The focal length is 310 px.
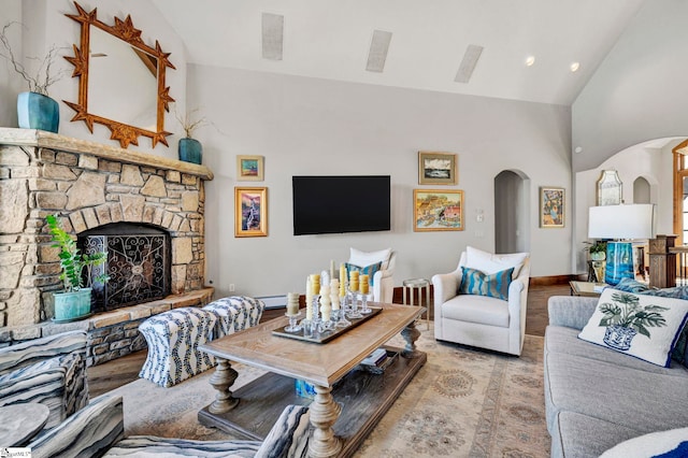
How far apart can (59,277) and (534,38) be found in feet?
22.0

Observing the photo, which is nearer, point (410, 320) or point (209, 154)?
point (410, 320)

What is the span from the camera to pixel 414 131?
5109mm

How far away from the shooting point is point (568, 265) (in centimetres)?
598

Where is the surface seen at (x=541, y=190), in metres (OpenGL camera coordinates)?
(3.68, 0.71, -5.77)

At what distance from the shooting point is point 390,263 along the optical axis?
401 cm

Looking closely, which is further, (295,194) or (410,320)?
(295,194)

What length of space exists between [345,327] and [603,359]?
1.47 m

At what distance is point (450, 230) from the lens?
528cm

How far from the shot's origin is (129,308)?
314 centimetres

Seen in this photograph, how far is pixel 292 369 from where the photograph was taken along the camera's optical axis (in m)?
1.53

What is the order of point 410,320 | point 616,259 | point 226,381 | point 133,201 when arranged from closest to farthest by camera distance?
point 226,381
point 410,320
point 616,259
point 133,201

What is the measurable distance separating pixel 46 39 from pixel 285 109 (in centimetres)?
255

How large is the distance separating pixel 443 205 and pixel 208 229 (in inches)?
147

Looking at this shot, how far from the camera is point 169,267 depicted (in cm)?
373

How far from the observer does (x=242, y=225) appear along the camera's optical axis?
443 centimetres

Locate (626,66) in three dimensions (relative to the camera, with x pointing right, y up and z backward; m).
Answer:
(4.60, 2.66, -5.04)

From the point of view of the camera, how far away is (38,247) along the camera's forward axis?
102 inches

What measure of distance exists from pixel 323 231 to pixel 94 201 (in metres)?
2.65

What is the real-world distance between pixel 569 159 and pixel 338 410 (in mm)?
6608

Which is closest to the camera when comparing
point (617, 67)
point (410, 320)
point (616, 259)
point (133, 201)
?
point (410, 320)

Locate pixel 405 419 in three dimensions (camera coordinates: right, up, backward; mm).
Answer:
(384, -1184, -1915)
